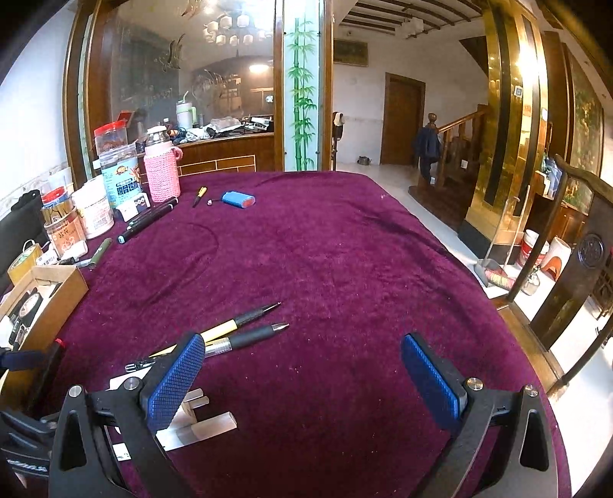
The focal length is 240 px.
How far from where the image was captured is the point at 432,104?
11.406ft

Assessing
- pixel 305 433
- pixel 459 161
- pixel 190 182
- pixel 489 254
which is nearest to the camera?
pixel 305 433

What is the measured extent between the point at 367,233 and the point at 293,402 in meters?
0.27

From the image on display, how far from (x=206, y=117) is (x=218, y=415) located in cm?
141.5

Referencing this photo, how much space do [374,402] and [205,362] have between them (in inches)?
5.27

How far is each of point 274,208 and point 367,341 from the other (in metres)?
0.31

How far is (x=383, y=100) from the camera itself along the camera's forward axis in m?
3.60

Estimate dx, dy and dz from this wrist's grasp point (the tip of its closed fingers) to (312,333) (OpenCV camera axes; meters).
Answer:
(0.008, 0.024, 0.066)

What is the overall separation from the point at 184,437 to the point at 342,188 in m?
0.54

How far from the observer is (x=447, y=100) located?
130.37 inches

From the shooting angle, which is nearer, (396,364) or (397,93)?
(396,364)

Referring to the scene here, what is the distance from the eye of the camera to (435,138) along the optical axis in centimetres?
227.0

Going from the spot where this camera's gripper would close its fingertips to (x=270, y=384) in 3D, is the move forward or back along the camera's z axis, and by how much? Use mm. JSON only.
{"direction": "forward", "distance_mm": 26}

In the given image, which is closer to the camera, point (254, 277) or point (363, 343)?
point (363, 343)

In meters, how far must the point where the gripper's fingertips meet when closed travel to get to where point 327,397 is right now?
0.06

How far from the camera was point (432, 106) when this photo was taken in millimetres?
3496

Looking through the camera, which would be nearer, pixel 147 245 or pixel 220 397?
pixel 220 397

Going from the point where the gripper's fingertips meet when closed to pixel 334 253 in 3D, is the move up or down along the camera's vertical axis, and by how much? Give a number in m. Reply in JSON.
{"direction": "up", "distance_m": 0.050}

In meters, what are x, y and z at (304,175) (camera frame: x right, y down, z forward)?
(0.005, -0.240, 0.607)

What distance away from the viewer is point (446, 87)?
3.15m

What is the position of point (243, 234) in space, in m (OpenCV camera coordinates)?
(-0.088, -0.044, 0.343)

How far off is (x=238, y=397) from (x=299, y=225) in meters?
0.27

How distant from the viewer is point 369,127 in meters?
3.88

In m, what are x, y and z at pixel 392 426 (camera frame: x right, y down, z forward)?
(0.061, 0.111, 0.123)

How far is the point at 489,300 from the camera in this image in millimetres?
216

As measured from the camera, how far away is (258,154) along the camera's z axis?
1.11 m

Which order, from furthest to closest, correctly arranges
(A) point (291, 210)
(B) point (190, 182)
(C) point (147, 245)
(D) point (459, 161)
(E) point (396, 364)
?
(D) point (459, 161) > (B) point (190, 182) > (A) point (291, 210) > (C) point (147, 245) > (E) point (396, 364)
